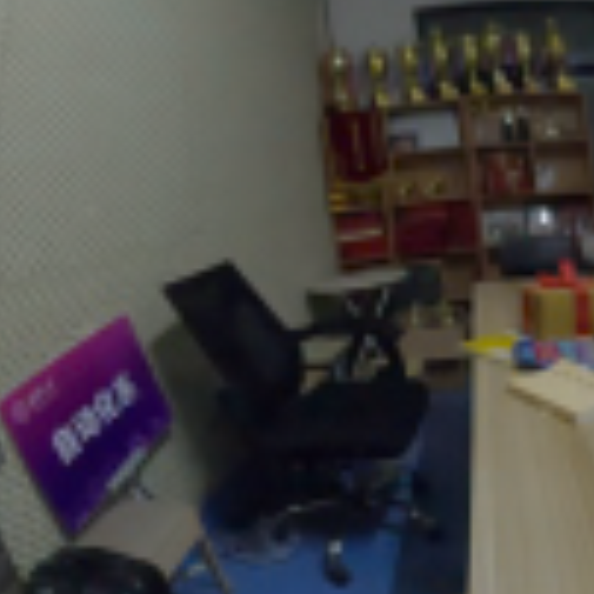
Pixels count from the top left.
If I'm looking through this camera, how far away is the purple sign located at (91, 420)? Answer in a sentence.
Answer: The camera sees the purple sign located at (91, 420) at a depth of 133.8 cm.
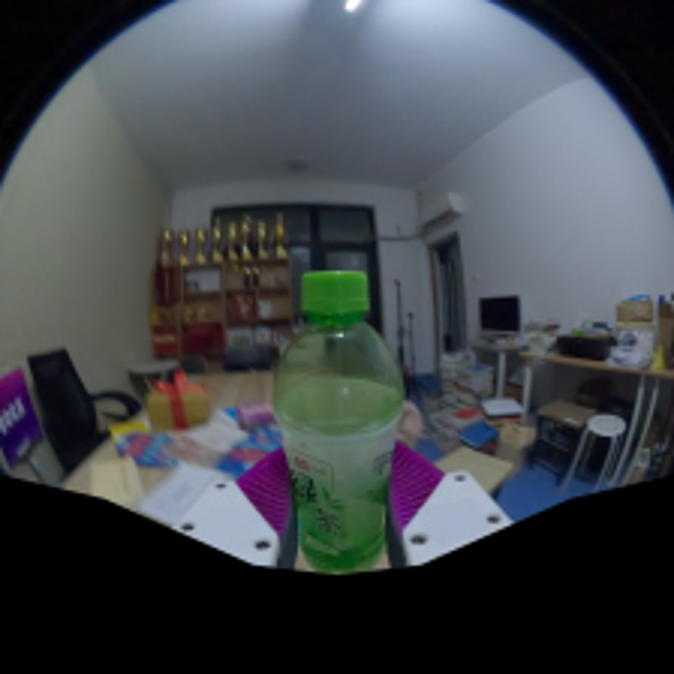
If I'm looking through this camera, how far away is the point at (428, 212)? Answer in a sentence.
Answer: The camera sees the point at (428, 212) at a depth of 315.4 cm.
